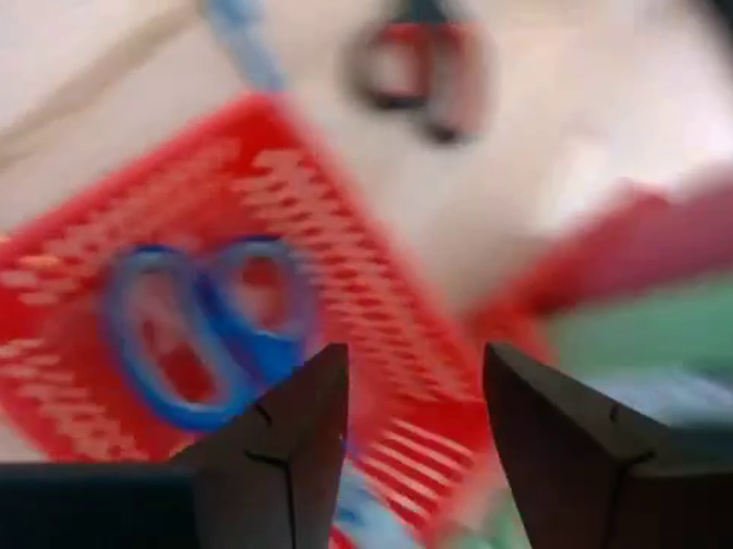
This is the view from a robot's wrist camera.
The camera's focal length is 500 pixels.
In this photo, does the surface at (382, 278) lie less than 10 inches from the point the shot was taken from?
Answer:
yes
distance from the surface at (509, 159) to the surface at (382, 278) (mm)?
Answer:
132 millimeters
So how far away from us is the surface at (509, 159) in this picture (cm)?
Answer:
27.9 centimeters
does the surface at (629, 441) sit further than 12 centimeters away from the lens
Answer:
no
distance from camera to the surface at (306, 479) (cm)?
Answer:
6.5 centimeters
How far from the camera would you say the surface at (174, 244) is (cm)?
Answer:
18.8 centimeters
